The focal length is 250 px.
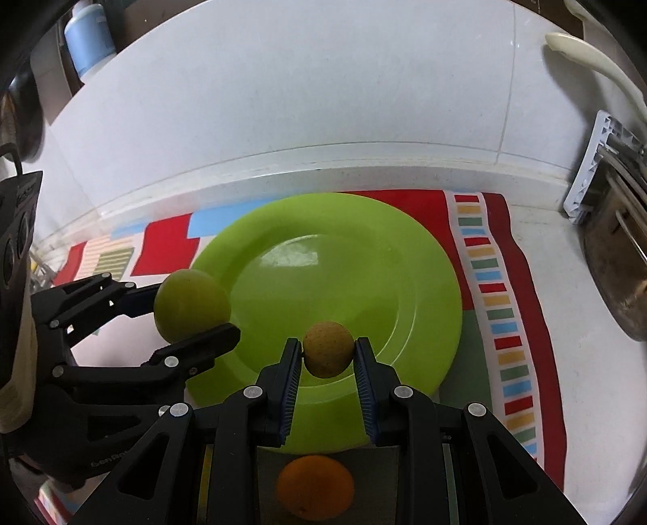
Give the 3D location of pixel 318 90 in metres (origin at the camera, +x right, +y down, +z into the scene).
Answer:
(-0.008, -0.167, 0.176)

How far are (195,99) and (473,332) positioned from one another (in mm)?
322

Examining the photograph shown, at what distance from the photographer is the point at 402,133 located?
0.206 metres

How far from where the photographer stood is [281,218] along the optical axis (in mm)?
230

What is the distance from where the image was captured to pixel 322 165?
0.231m

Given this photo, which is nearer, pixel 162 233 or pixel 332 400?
pixel 332 400

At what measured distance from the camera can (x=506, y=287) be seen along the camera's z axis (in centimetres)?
17.3

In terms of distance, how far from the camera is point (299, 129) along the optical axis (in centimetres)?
21.1

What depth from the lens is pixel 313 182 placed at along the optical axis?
242 millimetres

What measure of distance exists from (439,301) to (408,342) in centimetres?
3.6

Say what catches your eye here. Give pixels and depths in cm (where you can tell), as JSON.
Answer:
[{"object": "orange", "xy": [316, 490], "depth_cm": 8.5}, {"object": "plate", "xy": [344, 263], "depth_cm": 20.2}, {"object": "blue bottle", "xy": [87, 36]}, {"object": "small yellow-brown round fruit", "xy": [328, 349], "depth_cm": 10.6}]

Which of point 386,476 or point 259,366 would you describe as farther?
point 259,366

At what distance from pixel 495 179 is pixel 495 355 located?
19.0 centimetres

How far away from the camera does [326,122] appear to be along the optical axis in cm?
20.3

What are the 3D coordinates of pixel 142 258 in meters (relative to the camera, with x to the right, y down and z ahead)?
(-0.237, -0.025, 0.254)

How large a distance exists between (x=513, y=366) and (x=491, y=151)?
21.8 centimetres

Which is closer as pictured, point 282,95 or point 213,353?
point 213,353

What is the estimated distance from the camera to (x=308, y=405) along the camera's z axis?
13.6 cm
